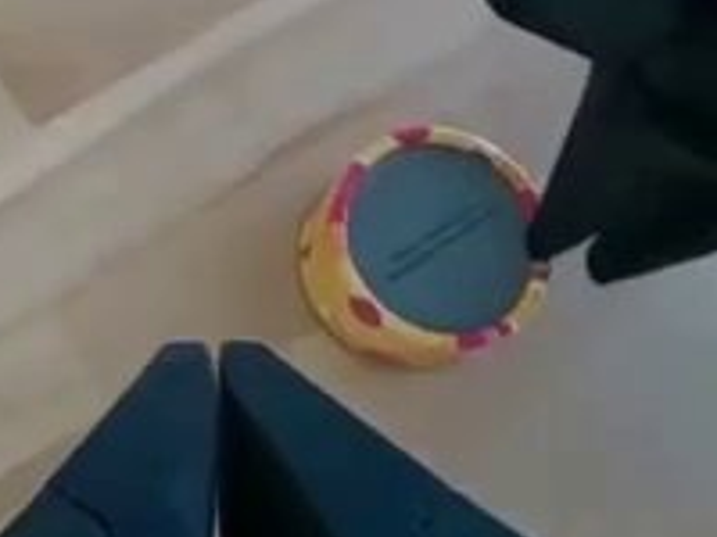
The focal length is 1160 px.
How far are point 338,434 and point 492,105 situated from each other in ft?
0.993

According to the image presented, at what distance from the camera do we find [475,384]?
35.6 cm

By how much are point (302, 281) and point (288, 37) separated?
0.254 ft

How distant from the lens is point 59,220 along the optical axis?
0.326 m

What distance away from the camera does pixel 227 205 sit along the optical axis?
13.52 inches

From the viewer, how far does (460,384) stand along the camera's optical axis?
35.5cm

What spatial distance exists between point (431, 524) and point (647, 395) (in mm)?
311

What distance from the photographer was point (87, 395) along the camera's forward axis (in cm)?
31.8

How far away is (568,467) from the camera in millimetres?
360

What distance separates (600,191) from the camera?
0.303 meters

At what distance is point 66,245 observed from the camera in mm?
325

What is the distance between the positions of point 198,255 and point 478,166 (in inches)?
3.25

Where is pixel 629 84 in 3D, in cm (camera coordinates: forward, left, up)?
(26.5, -5.6, 4.0)

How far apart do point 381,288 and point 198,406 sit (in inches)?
9.17

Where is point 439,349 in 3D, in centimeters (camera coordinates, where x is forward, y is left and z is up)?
(32.7, -2.0, -2.1)

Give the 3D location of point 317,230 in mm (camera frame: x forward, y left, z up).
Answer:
(329, 13, 11)

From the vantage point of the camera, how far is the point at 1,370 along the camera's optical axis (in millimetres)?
311

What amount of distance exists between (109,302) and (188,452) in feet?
0.826
